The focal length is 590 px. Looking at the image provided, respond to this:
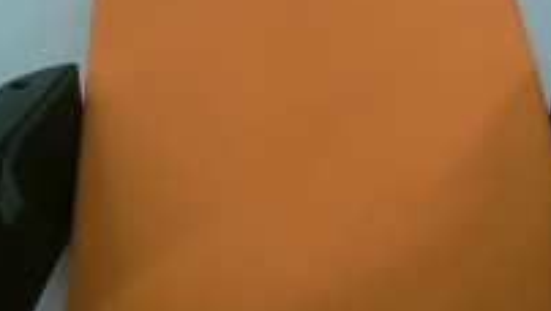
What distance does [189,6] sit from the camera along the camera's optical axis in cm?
9.0

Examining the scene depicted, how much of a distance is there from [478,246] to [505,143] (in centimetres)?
1.6

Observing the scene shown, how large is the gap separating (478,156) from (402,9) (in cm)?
2.5

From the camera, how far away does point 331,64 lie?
8.7 centimetres

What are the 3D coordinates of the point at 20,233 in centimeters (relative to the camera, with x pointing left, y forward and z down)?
(3.0, 7.0, 0.9)

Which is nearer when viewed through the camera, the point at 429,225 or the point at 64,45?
the point at 429,225

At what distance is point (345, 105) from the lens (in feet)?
0.280

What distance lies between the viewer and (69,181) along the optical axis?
0.272 feet

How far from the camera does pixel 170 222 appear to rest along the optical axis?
7.9 cm

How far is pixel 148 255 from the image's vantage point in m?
0.078

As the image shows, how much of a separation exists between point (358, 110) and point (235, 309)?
3.2 centimetres

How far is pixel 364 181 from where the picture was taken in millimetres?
82

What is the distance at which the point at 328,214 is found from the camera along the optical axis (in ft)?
0.264

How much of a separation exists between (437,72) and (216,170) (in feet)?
0.116

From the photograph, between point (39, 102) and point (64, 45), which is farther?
point (64, 45)

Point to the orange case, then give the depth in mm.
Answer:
(309, 135), 84 mm

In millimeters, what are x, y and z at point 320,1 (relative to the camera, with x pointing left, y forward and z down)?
(-7, 91, -24)
